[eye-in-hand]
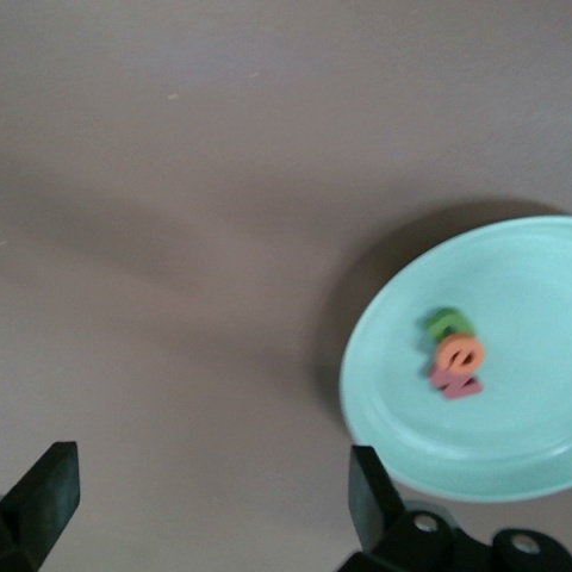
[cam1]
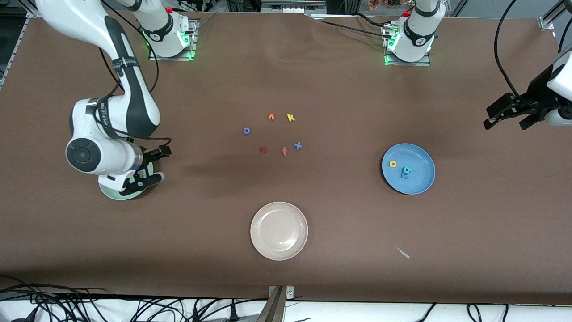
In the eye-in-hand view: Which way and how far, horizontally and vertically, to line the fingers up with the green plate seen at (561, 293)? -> 19.4 centimetres to the right / 4.4 centimetres up.
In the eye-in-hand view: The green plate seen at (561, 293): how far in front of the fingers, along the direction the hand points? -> About 10.5 centimetres.
